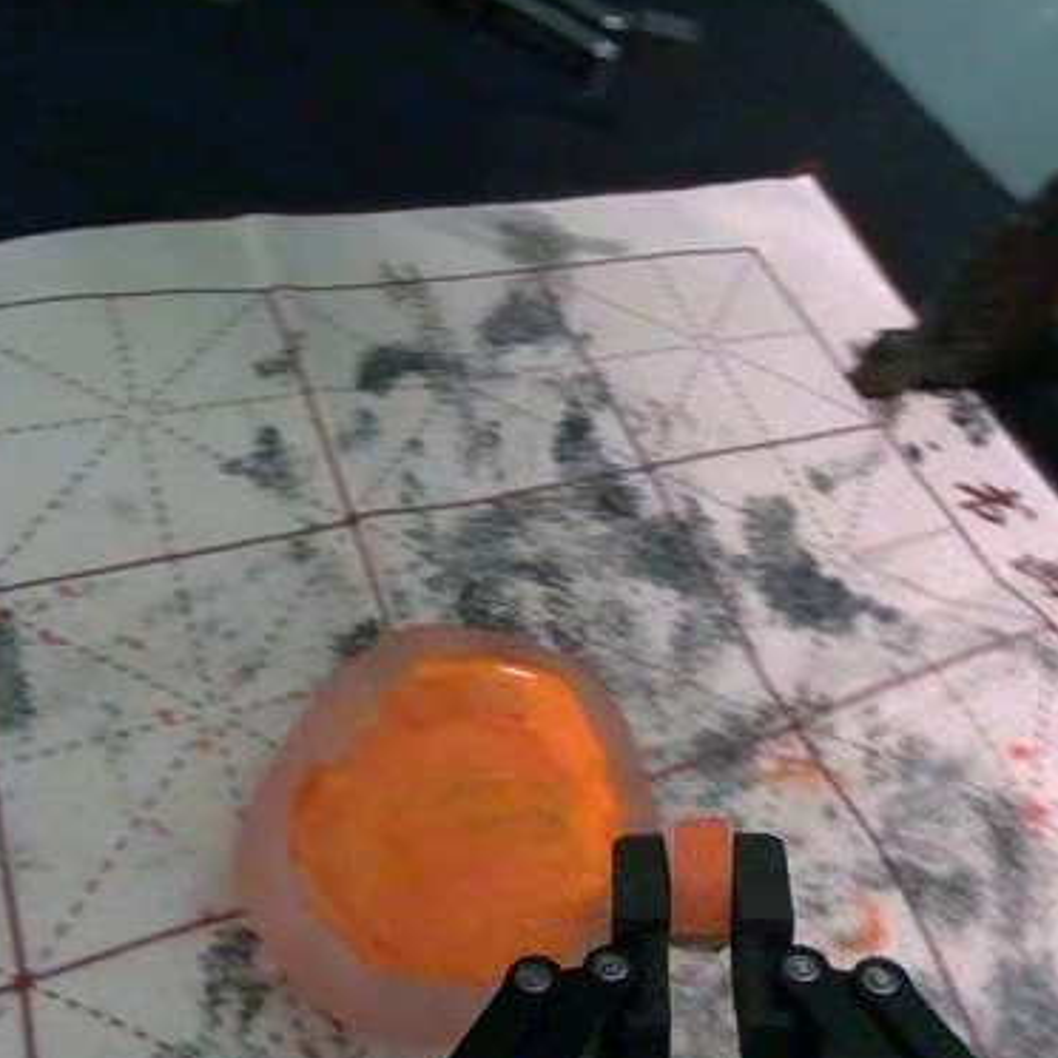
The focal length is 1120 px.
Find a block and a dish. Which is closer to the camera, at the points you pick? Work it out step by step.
Block: pixel (701, 883), depth: about 15.0 cm
Dish: pixel (325, 888), depth: about 24.1 cm
Compare the depths: 15.0 < 24.1
Closer to the camera: block
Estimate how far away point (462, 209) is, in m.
0.43
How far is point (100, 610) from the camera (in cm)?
28.5
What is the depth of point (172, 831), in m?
0.26
